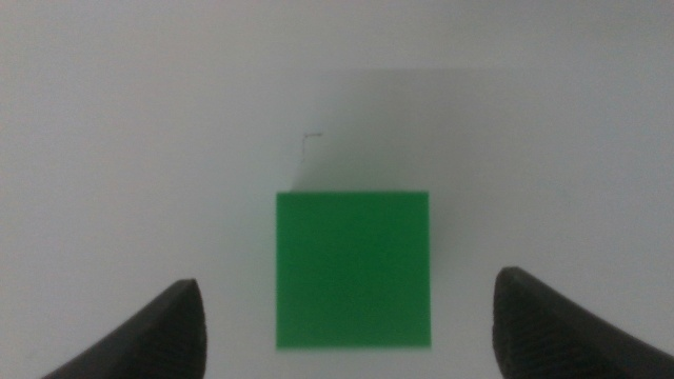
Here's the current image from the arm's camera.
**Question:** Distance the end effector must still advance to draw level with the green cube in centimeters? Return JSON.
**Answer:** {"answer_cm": 3}

